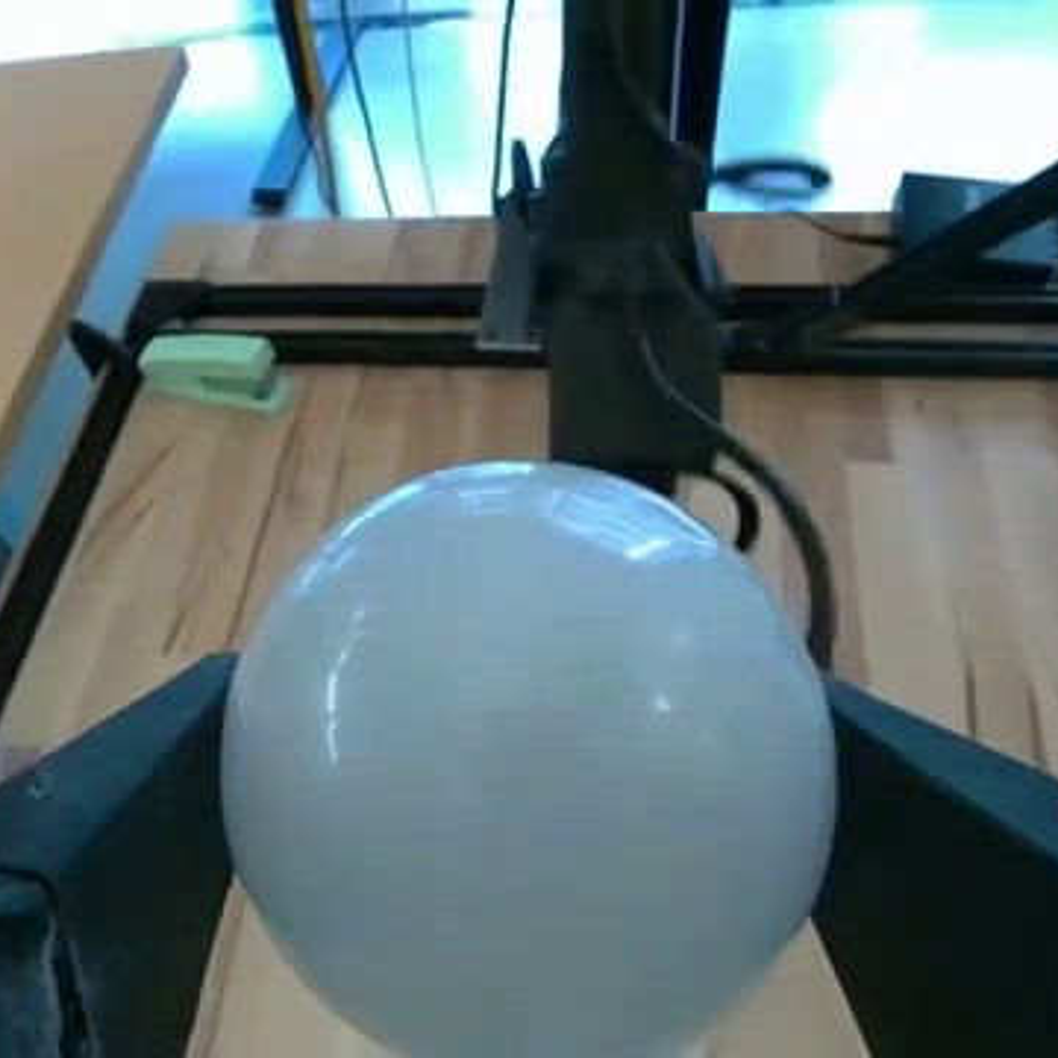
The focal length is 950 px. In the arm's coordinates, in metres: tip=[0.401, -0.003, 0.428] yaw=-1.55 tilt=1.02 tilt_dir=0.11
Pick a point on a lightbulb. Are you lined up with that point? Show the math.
Lightbulb: at (533, 747)
Where the gripper would land if lowered straight down: (483, 702)
Offset right in the picture ≈ 0.005 m
Offset up in the picture ≈ -0.019 m
Picture right, in the arm's axes = (cos(yaw), sin(yaw)) = (cos(-1.55), sin(-1.55)) = (0.021, -1.000)
Picture up, in the arm's axes = (-sin(yaw), cos(yaw)) = (1.000, 0.021)
Move = offset right × picture right + offset up × picture up = 0.005 × (0.021, -1.000) + (-0.019) × (1.000, 0.021) = (-0.019, -0.005) m
Target = tip + move = (0.401, -0.003) + (-0.019, -0.005) = (0.382, -0.008) m
Distance to move = √((-0.019)² + (-0.005)²) = 0.01965 m
Lined up (within 0.02 m)? 0.01965 < 0.02, so yes
